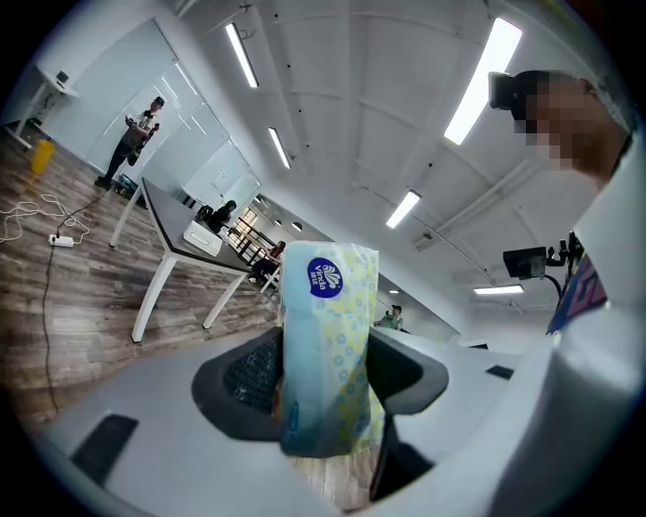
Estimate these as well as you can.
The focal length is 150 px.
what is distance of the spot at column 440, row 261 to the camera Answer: 384.9 centimeters
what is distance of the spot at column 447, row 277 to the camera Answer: 376.2 centimeters
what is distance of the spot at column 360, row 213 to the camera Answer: 433.9 centimeters
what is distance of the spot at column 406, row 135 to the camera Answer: 190.0 centimeters
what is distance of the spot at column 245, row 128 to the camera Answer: 289.8 centimeters
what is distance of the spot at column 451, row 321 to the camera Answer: 350.9 centimeters
